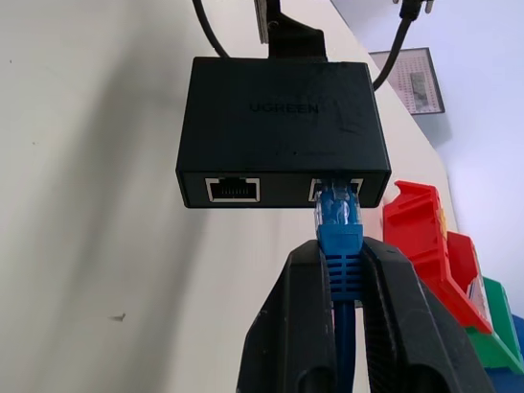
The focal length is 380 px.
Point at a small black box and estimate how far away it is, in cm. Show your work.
Position in the image: (273, 127)
Edges: (182, 132), (381, 132)
Size in pixels = 381 - 182 = 199 px
True size ≈ 6.3 cm
Depth = focal length × true size / size in pixels = 380 × 6.3 / 199 = 12.0 cm
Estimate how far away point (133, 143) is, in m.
0.230
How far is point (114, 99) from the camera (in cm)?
23.1
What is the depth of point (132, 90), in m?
0.244
